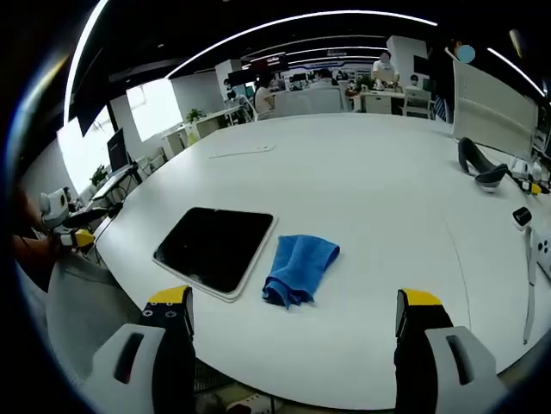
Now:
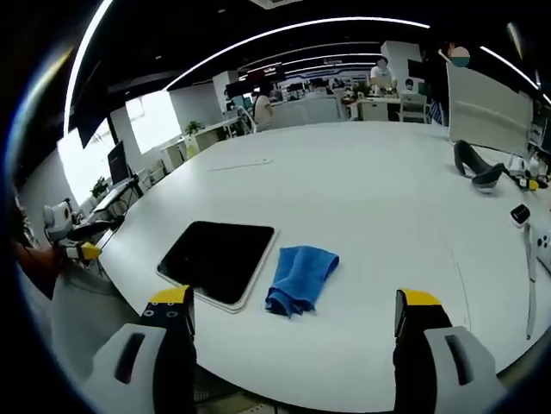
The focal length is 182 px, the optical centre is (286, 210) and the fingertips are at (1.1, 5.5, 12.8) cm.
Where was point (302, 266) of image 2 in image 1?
[301, 256]
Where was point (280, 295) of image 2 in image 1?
[277, 285]
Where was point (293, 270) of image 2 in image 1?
[291, 259]
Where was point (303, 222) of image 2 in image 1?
[303, 210]
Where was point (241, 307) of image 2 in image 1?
[237, 296]
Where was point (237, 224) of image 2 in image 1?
[236, 211]
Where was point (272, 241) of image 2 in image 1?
[271, 229]
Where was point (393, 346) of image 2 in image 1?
[394, 346]
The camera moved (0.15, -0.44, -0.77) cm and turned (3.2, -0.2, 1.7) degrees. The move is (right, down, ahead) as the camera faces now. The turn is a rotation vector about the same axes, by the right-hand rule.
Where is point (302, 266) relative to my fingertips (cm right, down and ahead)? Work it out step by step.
Same point in image 1: (301, 256)
Lens distortion: small
Corrected for the turn = (301, 256) rotated by (-3.2, 0.2, -1.7) degrees = (303, 267)
Parallax in x = 303 - 302 = 1 px, too small to triangulate
Depth: about 23.1 cm
Right of the camera: about 2.2 cm
Down from the camera: about 7.4 cm
Offset = (right, down, depth) - fingertips = (2.2, 7.4, 23.1) - (1.1, 5.5, 12.8) = (1.1, 1.9, 10.3) cm
Between the fingers? no
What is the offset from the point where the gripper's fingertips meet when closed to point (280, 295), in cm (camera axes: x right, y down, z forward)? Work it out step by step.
Same point in image 1: (277, 285)
Lens distortion: small
Corrected for the turn = (277, 285) rotated by (-3.2, 0.2, -1.7) degrees = (280, 297)
Parallax in y = 297 - 295 = 2 px, too small to triangulate
Depth: about 19.2 cm
Right of the camera: about -0.7 cm
Down from the camera: about 9.8 cm
Offset = (right, down, depth) - fingertips = (-0.7, 9.8, 19.2) - (1.1, 5.5, 12.8) = (-1.8, 4.3, 6.4) cm
Between the fingers? no
